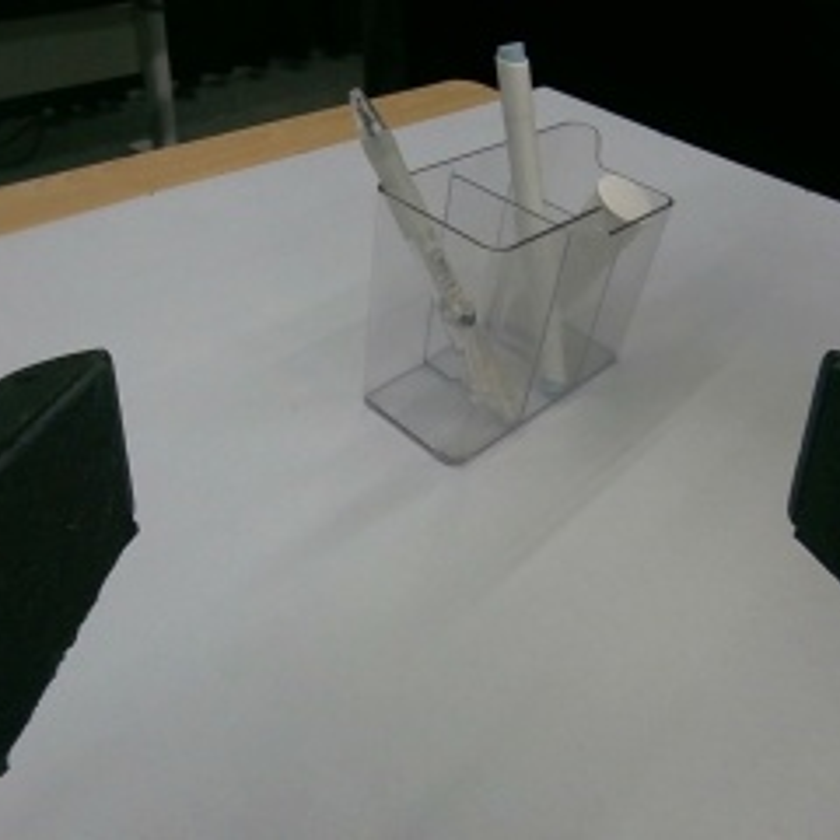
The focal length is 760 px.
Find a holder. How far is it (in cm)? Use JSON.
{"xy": [481, 362], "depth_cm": 28.6}
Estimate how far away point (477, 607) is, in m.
0.267
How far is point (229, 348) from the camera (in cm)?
36.3
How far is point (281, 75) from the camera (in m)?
2.600
